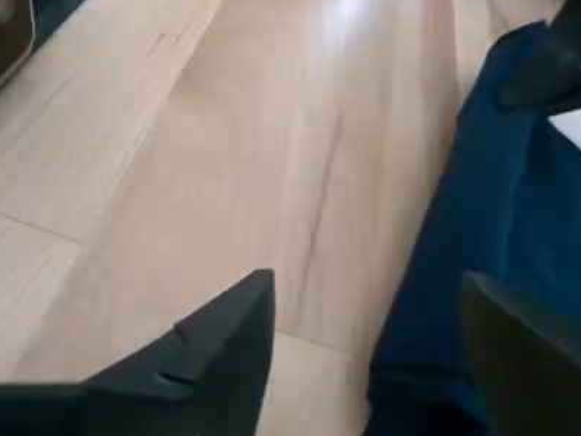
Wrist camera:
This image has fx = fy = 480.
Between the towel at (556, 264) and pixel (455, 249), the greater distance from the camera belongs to the towel at (556, 264).
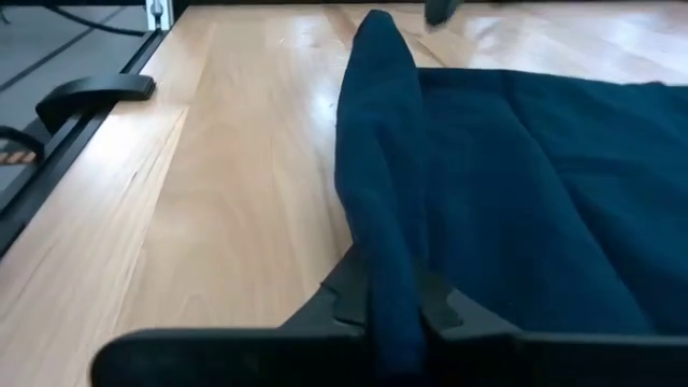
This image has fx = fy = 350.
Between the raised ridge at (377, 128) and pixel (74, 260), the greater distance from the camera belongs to the raised ridge at (377, 128).
